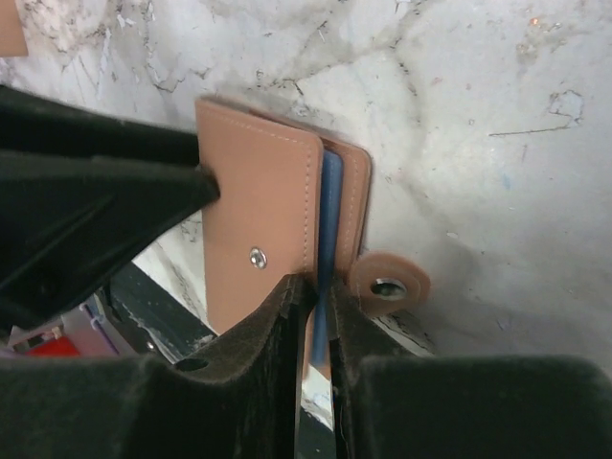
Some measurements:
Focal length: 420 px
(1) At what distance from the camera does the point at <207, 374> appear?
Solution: 6.9 centimetres
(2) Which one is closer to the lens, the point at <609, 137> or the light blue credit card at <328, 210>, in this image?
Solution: the point at <609, 137>
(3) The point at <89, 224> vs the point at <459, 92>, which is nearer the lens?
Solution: the point at <459, 92>
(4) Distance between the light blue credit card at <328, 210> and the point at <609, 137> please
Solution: 7.9 centimetres
